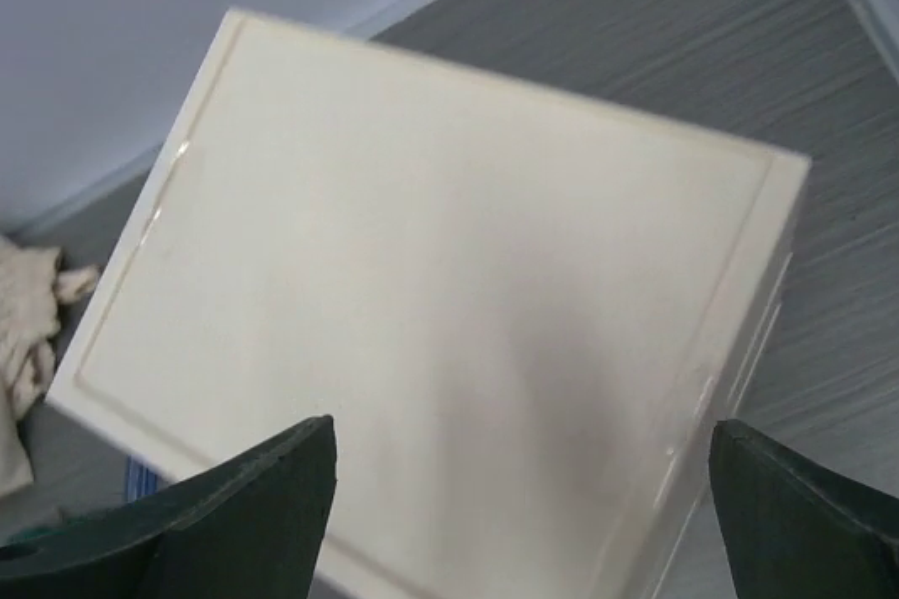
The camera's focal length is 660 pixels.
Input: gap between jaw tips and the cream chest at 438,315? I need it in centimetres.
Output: 7.3 centimeters
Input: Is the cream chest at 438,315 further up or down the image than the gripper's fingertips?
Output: up
